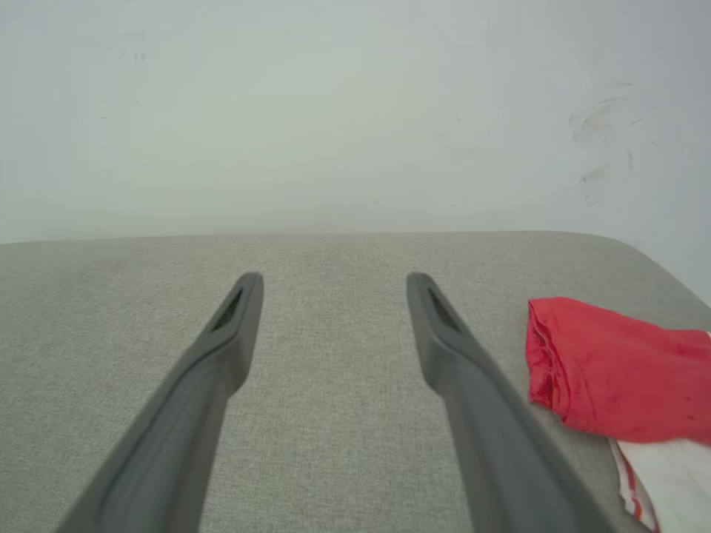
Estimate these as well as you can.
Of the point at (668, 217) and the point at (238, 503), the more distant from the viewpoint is the point at (668, 217).
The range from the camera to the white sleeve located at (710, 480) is 21 cm.
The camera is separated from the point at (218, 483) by 23 cm.
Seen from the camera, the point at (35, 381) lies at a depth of 29 cm.
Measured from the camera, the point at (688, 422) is 23 cm away.
